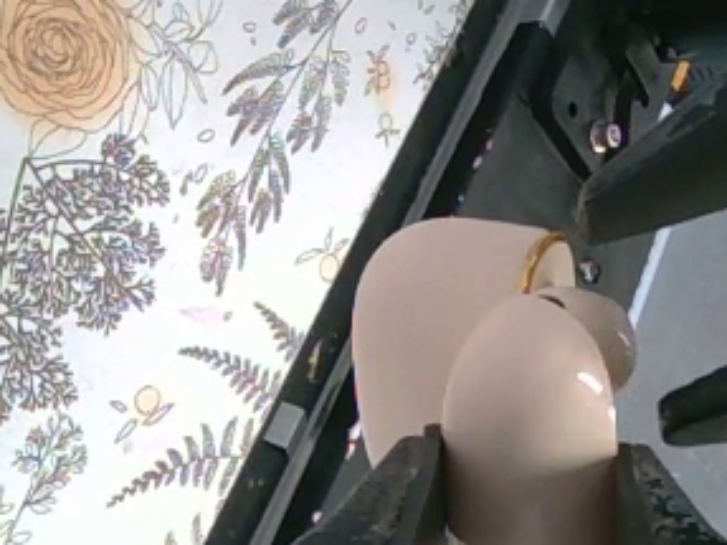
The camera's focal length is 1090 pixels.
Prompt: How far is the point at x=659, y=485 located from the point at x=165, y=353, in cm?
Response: 19.6 cm.

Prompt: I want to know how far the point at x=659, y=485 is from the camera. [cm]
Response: 11.9 cm.

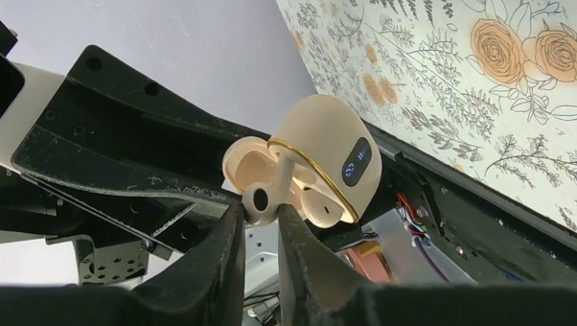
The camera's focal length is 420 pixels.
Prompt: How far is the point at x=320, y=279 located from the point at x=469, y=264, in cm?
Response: 40.0 cm.

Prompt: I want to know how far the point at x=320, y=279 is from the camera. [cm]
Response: 8.0 cm.

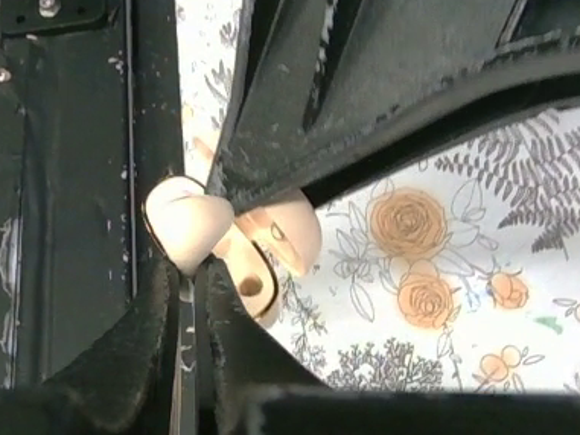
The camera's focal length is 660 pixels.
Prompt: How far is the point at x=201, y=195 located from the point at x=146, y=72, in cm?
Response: 23.8 cm.

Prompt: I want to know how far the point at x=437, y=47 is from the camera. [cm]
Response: 14.5 cm.

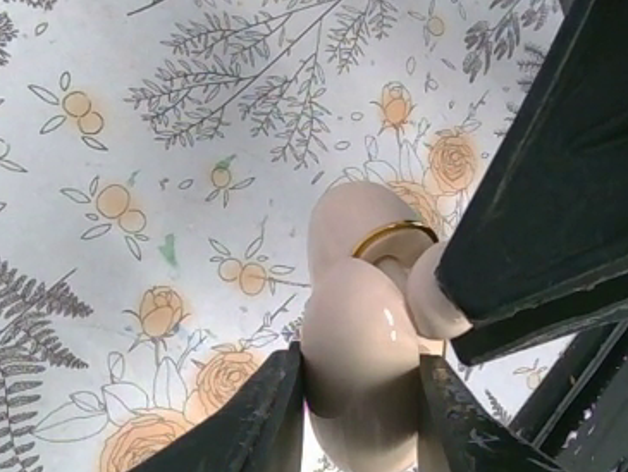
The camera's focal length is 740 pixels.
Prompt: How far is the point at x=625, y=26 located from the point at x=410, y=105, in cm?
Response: 20.8 cm.

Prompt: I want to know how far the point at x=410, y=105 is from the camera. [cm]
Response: 34.1 cm.

